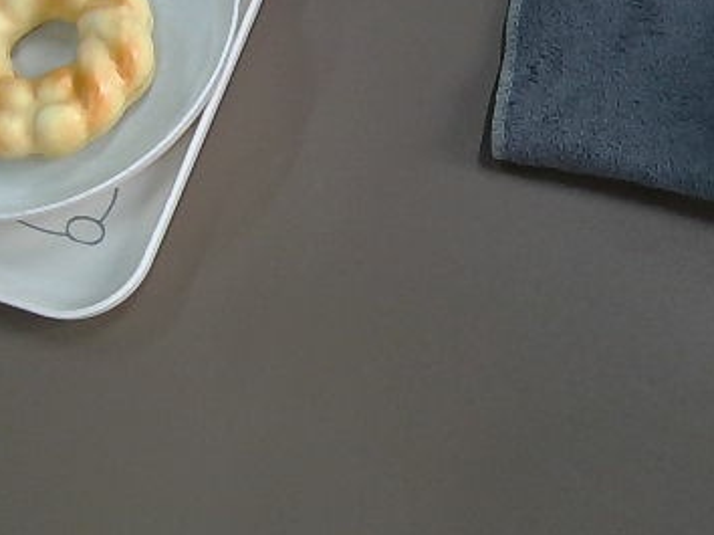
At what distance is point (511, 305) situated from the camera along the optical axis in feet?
1.227

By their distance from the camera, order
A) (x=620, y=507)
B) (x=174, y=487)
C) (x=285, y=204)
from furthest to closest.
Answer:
(x=285, y=204) → (x=174, y=487) → (x=620, y=507)

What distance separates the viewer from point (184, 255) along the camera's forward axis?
40.0 cm

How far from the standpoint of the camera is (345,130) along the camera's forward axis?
408 millimetres

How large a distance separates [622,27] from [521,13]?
0.044 metres

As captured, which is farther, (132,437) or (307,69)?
(307,69)

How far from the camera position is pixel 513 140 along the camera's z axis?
1.254 ft

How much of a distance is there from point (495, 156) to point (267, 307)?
11.4 cm

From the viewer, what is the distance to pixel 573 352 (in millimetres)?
365

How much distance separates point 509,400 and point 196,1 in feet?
0.757

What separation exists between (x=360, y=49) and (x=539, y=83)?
8.4 centimetres

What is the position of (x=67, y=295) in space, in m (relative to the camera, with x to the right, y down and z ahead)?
(-0.123, 0.012, 0.400)

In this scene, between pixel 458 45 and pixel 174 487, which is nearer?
pixel 174 487

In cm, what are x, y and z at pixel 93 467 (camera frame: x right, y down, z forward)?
(-10.5, 7.9, 37.7)

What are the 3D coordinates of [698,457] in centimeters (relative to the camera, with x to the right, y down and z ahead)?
(12.7, 7.0, 34.7)

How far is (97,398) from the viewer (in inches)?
15.18

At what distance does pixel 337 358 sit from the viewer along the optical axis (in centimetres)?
37.7

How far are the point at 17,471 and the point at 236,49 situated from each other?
0.660 feet

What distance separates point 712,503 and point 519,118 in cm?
16.6

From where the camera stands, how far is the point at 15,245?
1.348 feet

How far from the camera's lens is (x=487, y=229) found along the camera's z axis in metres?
0.386

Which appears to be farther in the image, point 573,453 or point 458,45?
point 458,45

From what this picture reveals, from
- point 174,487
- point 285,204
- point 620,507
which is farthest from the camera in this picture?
point 285,204
